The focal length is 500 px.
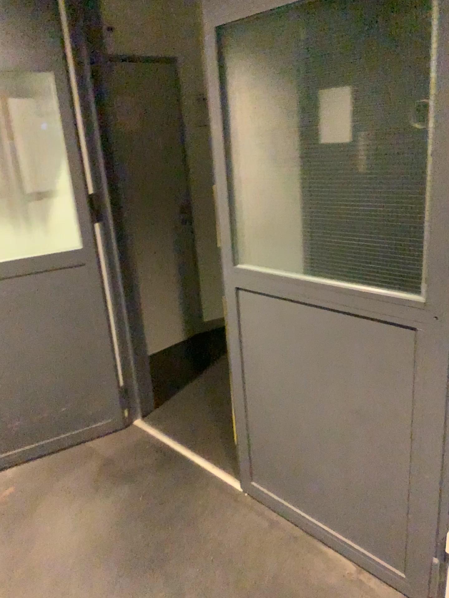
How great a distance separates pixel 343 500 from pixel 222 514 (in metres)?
0.58

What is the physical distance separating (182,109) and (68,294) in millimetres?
1830

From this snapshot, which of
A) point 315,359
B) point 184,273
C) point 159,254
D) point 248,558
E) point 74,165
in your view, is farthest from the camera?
point 184,273

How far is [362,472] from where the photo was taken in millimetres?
1657

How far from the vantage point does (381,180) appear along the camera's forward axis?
1.35 meters

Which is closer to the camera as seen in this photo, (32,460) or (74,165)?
(74,165)

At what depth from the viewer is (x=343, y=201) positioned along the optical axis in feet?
4.77

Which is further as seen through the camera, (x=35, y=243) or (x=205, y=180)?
(x=205, y=180)

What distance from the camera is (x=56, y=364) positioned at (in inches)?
99.0

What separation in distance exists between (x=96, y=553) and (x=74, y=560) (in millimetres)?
80

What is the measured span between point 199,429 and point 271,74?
187 cm

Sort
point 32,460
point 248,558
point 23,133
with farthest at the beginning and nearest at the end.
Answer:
point 32,460 → point 23,133 → point 248,558

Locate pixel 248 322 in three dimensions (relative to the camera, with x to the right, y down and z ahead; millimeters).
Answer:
(92, 112, 1873)

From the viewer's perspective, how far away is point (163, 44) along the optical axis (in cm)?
341

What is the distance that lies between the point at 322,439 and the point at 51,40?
6.58 ft

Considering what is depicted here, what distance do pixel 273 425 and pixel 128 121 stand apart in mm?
2283

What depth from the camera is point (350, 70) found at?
52.4 inches

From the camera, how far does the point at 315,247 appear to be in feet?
5.17

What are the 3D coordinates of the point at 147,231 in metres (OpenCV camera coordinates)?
(-0.54, -0.43, 3.54)

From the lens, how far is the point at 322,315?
161 centimetres

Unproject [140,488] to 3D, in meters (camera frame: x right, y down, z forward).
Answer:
(-0.38, 0.90, 2.30)

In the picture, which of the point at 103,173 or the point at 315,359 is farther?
the point at 103,173

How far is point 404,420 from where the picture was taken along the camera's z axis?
58.1 inches
